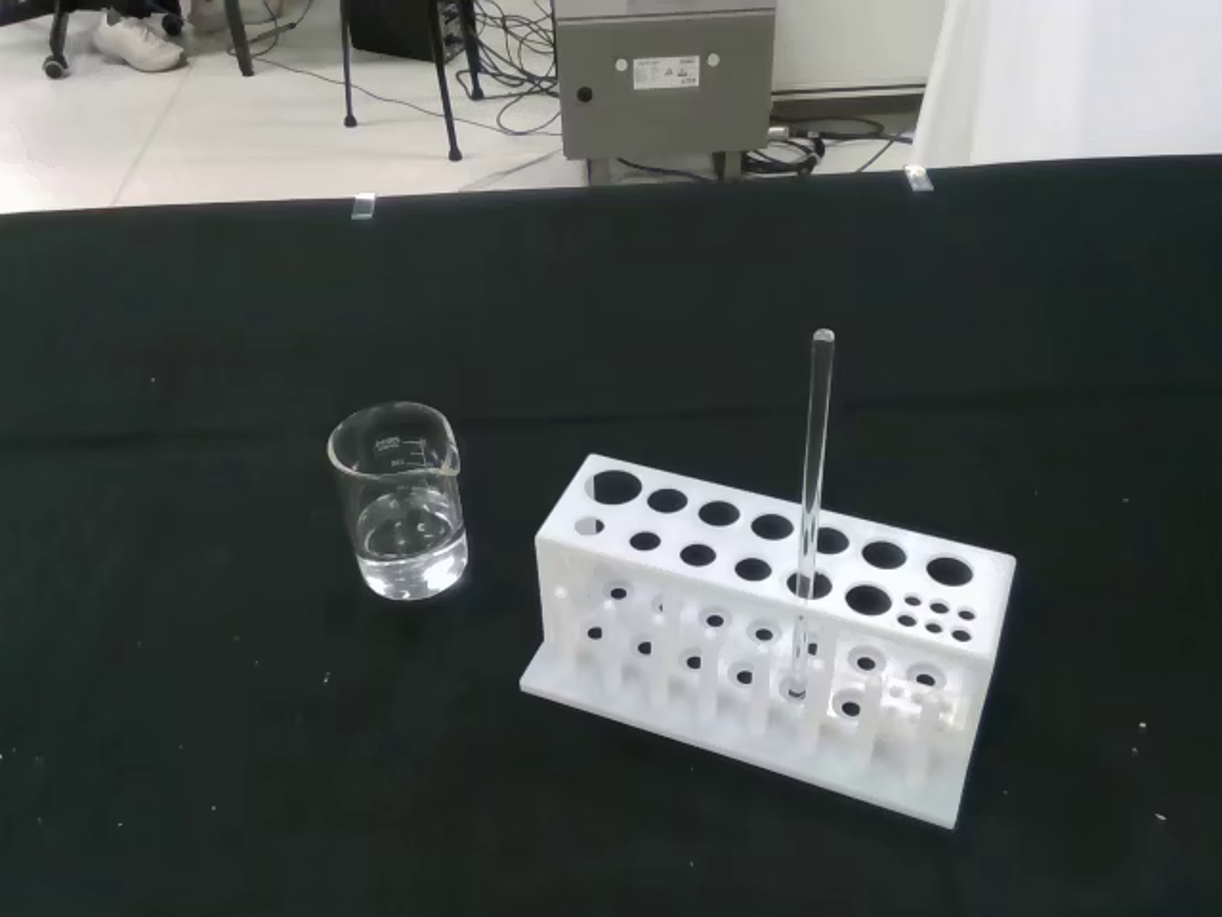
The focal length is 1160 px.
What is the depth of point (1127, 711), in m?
0.608
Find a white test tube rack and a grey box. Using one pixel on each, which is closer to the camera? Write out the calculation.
White test tube rack: at (762, 629), depth ≈ 56.9 cm
Grey box: at (665, 71), depth ≈ 252.4 cm
Depths: 56.9 < 252.4
Closer to the camera: white test tube rack
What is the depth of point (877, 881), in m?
0.540
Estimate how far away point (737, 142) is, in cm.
263.9
